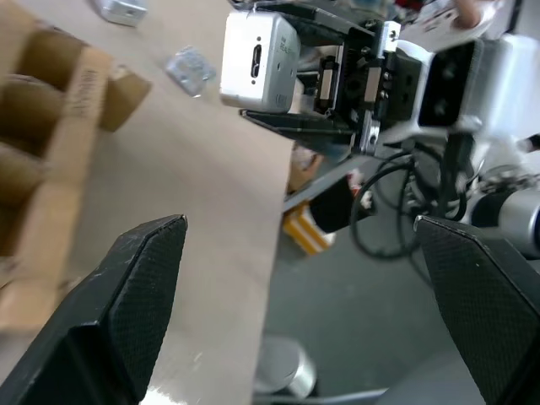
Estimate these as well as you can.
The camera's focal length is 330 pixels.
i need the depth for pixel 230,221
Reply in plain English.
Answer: Looks like 11.1 in.
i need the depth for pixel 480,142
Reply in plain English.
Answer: Looks like 5.7 in.
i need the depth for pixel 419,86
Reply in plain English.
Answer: Looks like 6.9 in.
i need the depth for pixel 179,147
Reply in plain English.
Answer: Looks like 11.0 in.
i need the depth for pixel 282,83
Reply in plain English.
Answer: Looks like 5.9 in.
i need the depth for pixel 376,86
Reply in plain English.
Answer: Looks like 6.7 in.
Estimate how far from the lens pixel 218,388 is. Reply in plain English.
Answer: 7.8 in, roughly.
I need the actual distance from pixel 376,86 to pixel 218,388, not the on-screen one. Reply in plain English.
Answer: About 7.7 in.
